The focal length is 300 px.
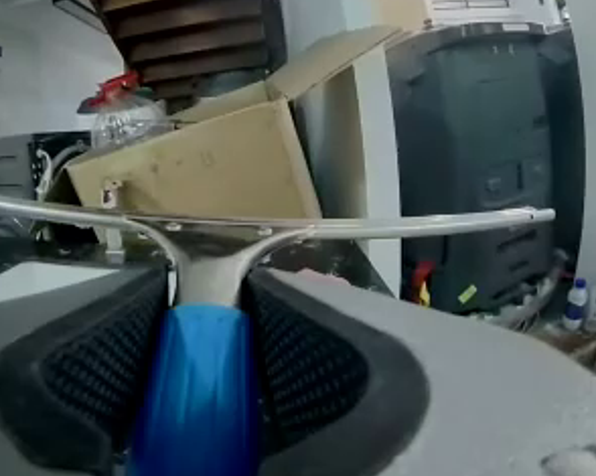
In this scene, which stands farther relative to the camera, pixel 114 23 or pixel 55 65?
pixel 55 65

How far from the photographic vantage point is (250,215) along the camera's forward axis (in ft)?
2.063

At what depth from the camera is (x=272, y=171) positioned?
583 mm

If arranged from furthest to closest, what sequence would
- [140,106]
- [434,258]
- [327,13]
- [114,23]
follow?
1. [114,23]
2. [434,258]
3. [327,13]
4. [140,106]

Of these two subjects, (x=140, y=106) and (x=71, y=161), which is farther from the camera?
(x=140, y=106)

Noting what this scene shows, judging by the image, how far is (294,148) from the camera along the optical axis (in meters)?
0.573

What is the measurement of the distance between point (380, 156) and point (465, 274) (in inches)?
18.88

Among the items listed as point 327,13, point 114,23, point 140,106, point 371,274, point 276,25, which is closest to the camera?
point 371,274

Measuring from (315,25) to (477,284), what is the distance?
1089mm

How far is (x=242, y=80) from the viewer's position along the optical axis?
1397 millimetres

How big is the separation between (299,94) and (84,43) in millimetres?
3886

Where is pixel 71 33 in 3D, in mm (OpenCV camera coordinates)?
(-2616, -2268, 2359)

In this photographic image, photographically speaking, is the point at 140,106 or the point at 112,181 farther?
the point at 140,106

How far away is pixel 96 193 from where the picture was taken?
1.956 feet

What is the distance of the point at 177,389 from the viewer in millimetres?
85

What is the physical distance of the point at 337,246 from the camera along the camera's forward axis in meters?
0.619

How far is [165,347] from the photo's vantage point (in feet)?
0.300

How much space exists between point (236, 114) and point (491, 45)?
0.840 meters

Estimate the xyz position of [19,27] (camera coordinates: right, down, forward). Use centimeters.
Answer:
(-264.0, -184.4, 163.5)

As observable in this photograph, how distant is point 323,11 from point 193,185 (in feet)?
2.551

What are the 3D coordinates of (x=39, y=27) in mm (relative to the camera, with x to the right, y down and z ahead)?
(-2634, -2016, 1876)

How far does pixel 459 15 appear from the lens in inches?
201.42

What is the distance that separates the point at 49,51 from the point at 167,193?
10.890ft
